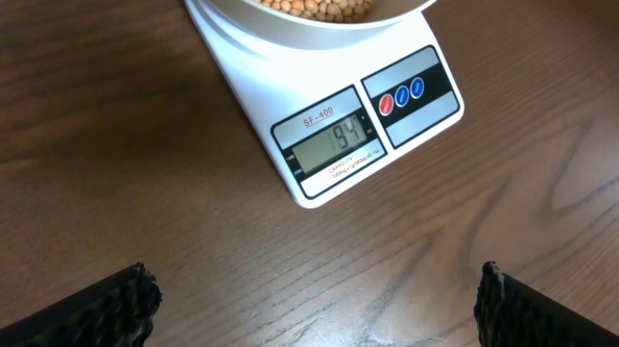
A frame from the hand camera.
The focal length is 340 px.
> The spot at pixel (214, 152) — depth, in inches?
9.0 in
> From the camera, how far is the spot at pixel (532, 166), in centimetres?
28.3 cm
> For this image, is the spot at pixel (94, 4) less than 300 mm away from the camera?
yes
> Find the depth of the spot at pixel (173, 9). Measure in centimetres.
23.3 cm
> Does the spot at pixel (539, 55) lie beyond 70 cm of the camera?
no
